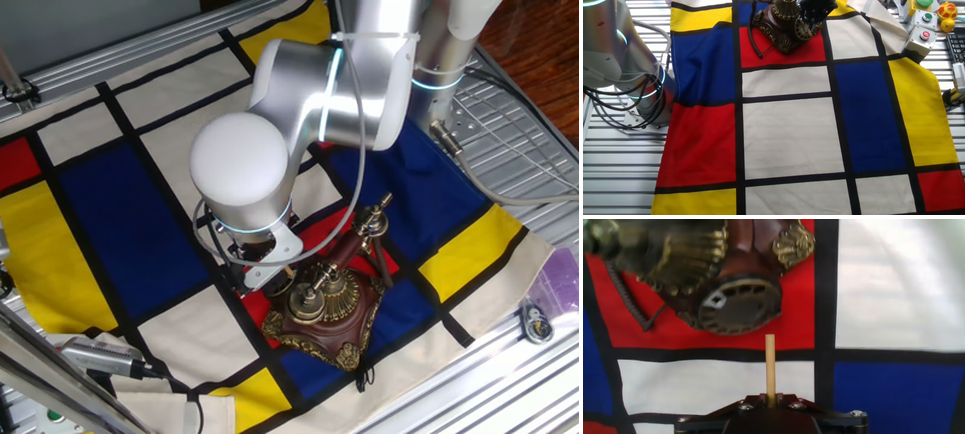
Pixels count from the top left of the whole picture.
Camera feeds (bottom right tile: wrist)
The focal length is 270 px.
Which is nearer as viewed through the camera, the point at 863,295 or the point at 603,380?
the point at 863,295

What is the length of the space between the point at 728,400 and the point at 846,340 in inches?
7.55

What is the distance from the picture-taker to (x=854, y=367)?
0.374 metres

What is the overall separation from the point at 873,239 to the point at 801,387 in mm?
218

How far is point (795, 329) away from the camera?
0.364 meters

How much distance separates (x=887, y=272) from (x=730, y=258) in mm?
200

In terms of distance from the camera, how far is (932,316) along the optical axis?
347 millimetres

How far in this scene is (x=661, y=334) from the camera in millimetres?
378

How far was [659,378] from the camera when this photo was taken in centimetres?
39.6

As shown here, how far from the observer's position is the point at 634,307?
355mm

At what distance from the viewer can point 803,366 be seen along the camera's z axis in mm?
378

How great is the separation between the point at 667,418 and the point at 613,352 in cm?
12.6

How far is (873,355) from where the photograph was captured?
368 millimetres

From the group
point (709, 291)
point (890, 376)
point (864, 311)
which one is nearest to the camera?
point (709, 291)

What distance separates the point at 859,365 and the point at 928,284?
0.439 ft

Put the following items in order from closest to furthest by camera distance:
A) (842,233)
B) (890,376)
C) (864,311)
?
(842,233) → (864,311) → (890,376)

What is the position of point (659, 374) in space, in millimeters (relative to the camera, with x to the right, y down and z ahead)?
(-170, 74, 395)

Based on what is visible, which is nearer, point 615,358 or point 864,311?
point 864,311

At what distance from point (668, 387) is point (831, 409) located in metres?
0.241

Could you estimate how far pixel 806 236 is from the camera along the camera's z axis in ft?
0.972

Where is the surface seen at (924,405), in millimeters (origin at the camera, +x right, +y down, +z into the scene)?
(211, 117, 384)

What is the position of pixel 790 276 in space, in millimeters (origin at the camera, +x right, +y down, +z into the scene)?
(19, -60, 343)

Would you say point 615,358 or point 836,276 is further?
point 615,358
